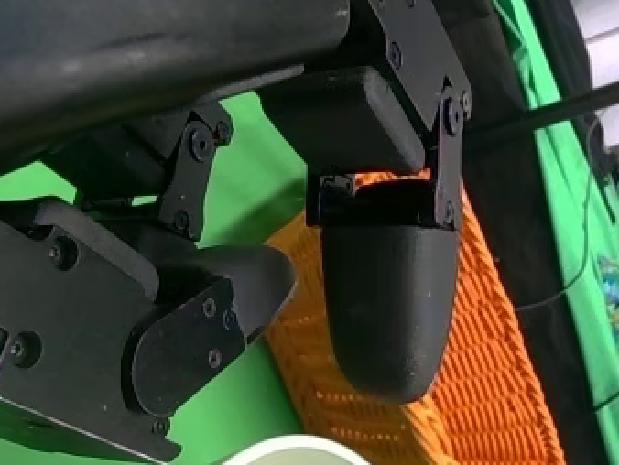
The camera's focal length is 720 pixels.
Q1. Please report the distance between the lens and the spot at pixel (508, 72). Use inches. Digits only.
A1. 31.6

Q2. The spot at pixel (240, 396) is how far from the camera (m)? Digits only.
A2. 0.347

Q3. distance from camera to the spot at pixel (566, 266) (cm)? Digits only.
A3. 87.0

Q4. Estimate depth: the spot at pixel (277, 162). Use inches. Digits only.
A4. 17.3

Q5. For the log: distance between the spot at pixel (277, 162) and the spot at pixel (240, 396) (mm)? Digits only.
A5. 152

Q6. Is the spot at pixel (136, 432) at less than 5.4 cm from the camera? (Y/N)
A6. N

